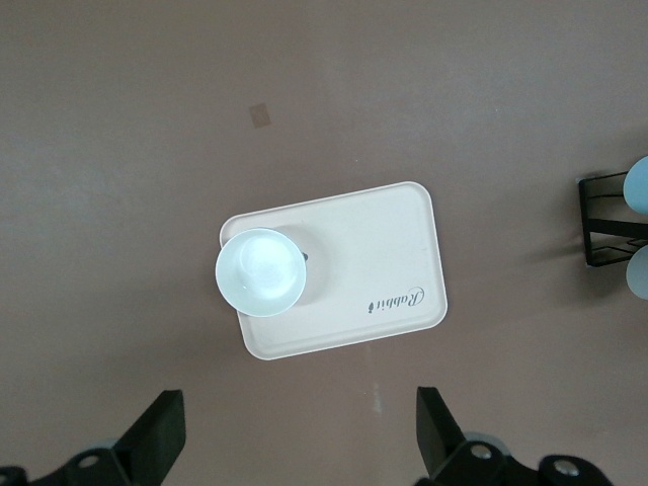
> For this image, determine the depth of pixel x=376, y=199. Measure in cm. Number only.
56
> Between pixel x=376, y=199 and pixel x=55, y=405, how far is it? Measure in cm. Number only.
58
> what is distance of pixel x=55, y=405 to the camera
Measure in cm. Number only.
60
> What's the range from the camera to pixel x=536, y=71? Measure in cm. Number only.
54
